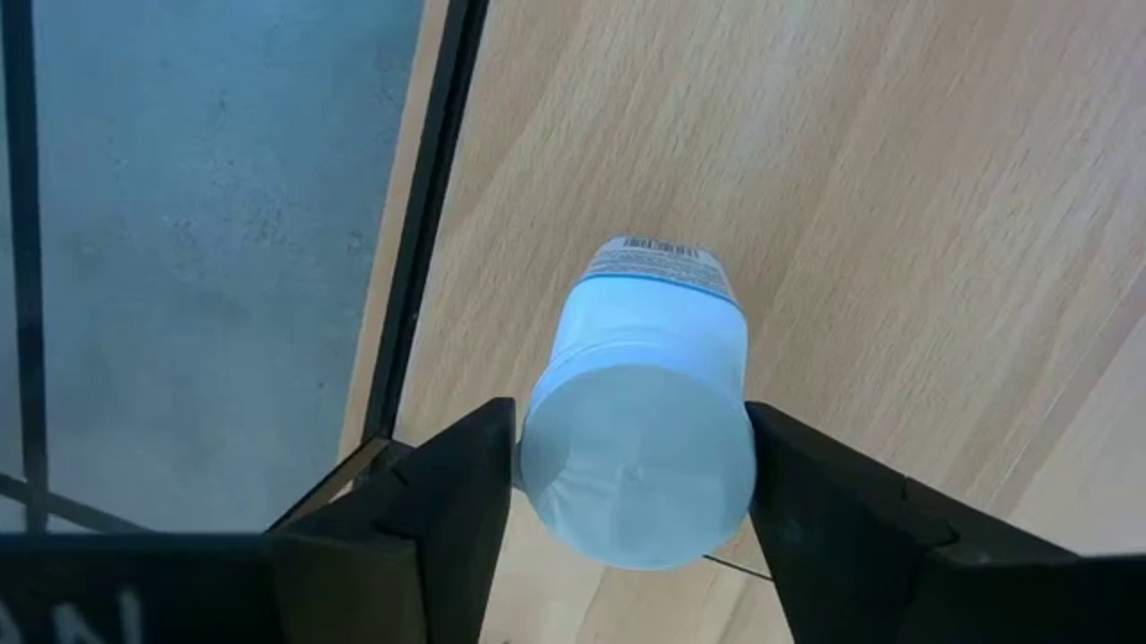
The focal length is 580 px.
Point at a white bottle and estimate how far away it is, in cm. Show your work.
Location: (638, 453)
Edges: (538, 383), (748, 425)
Apparent size = sqrt((748 - 538)**2 + (425 - 383)**2) = 214 px
Real size ~ 3.2 cm
Depth = focal length * real size / apparent size = 580 * 3.2 / 214 = 8.7 cm
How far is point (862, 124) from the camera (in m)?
0.16
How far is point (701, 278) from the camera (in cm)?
12.0
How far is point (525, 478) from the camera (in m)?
0.09
